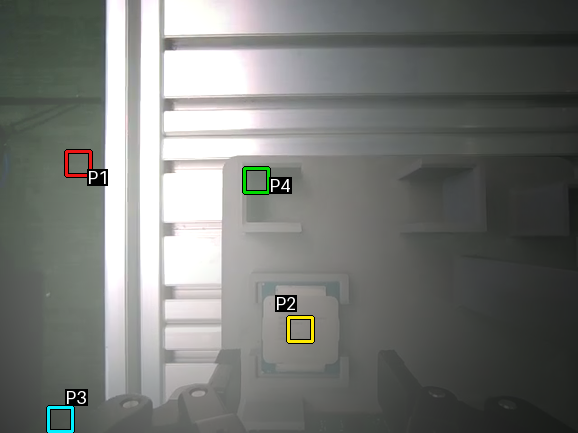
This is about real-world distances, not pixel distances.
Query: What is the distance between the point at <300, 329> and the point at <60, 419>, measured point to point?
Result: 120.7 centimeters
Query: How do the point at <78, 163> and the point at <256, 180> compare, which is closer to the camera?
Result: the point at <256, 180>
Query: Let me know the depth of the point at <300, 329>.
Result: 20.2 centimeters
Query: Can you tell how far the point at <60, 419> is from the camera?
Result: 104.9 centimeters
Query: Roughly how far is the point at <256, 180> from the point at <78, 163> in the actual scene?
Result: 107.5 centimeters
